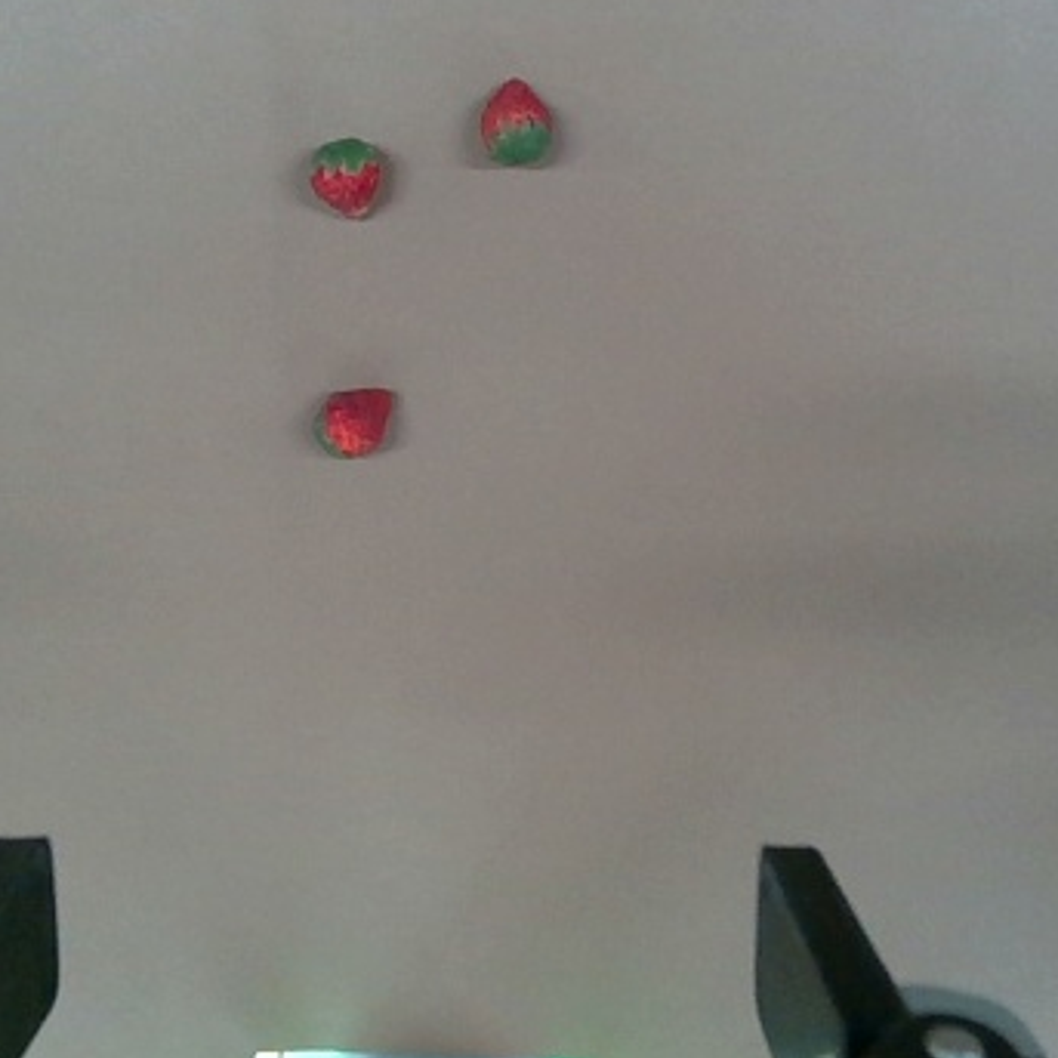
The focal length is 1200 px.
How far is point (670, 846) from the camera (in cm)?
65.8
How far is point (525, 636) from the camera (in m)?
0.62
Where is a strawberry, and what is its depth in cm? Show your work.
Pixel: (513, 128)
Edge pixels: (488, 100), (545, 156)
Apparent span = sqrt((545 - 488)^2 + (156 - 100)^2) = 80 px
Physical span: about 3.5 cm
Distance from the camera = focal length * physical span / apparent span = 1200 * 3.5 / 80 = 52.5 cm
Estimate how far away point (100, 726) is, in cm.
63.8
